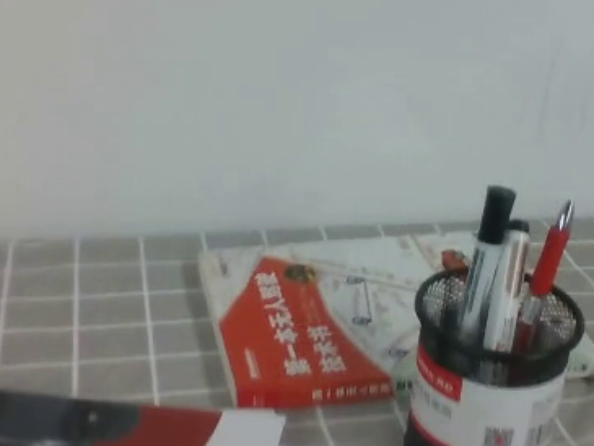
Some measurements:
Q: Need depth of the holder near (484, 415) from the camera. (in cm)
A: 52.0 cm.
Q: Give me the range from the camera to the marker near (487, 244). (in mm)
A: 544 mm.
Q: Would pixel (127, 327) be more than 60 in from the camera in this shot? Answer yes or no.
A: No.
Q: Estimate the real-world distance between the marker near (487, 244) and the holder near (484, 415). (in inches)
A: 3.7 in.
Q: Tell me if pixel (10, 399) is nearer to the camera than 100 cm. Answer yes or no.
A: Yes.
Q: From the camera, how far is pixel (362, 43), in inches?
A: 29.0 in.
